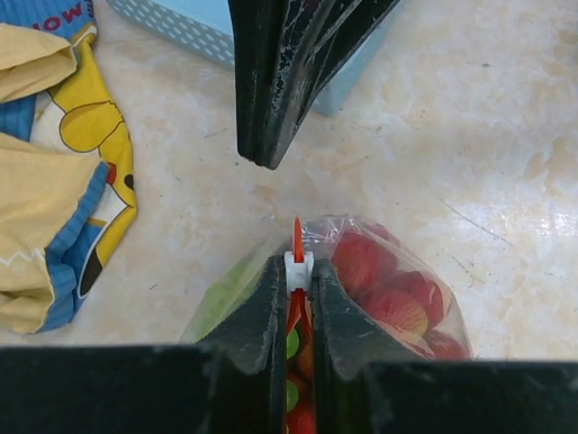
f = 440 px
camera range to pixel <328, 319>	9 cm
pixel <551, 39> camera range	40 cm
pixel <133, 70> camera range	45 cm
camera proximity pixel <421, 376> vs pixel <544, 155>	Pixel <421, 376>
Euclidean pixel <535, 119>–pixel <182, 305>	35 cm
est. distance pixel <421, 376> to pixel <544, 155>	40 cm
